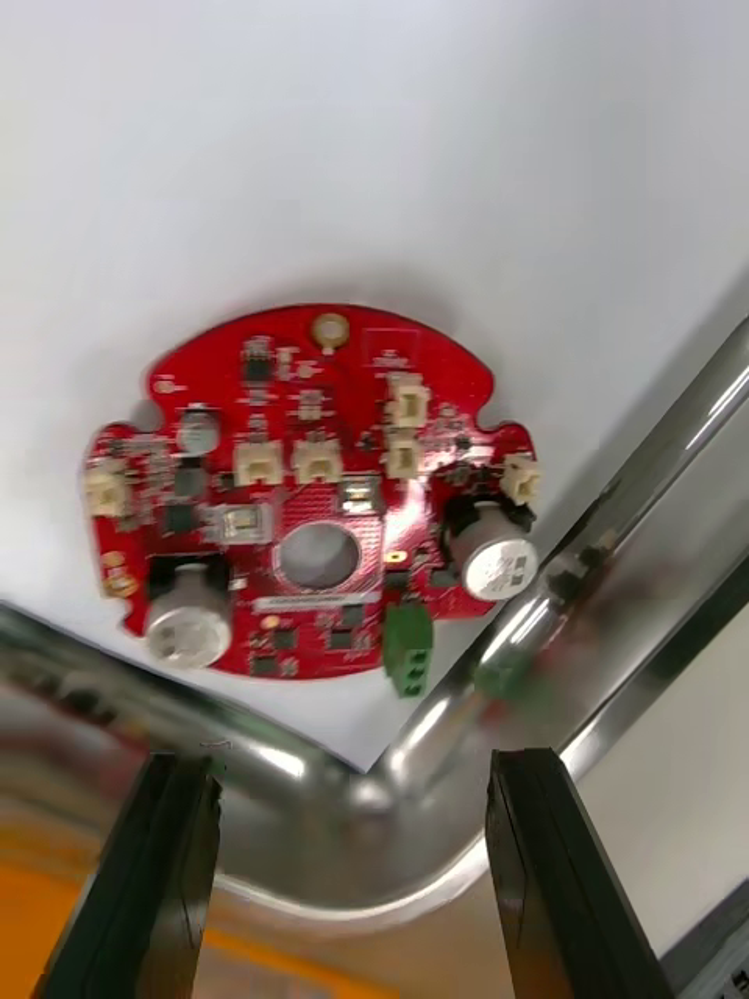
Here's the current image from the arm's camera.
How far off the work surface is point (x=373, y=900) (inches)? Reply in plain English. Measured up from the work surface, point (x=373, y=900) is at 1.2 inches.
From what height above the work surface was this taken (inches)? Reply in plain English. The lens's height over the work surface is 5.0 inches.
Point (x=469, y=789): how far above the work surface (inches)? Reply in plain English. Measured up from the work surface, point (x=469, y=789) is at 0.8 inches.
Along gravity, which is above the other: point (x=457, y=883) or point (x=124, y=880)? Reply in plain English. The one that's higher is point (x=124, y=880).
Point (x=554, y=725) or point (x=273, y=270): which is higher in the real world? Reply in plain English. The one that's higher is point (x=554, y=725).
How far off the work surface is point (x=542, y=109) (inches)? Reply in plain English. Measured up from the work surface, point (x=542, y=109) is at 0.0 inches.
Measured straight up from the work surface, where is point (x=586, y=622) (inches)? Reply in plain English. Point (x=586, y=622) is 0.6 inches above the work surface.
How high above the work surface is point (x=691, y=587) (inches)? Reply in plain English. Measured up from the work surface, point (x=691, y=587) is at 1.1 inches.
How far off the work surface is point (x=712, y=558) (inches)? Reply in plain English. Measured up from the work surface, point (x=712, y=558) is at 1.0 inches.
